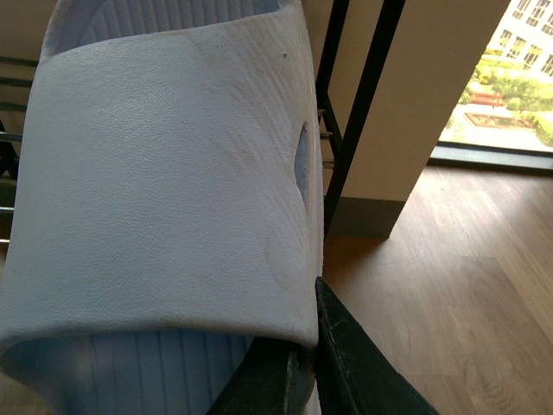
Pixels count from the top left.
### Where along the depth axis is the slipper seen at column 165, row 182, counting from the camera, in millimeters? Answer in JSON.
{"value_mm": 67}

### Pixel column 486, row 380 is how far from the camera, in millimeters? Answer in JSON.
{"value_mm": 563}

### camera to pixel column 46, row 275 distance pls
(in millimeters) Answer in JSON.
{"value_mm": 66}

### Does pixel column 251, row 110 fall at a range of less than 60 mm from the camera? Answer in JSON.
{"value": false}

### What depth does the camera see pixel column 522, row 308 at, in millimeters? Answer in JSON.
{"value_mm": 687}

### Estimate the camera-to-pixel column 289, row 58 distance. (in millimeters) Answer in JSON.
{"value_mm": 94}

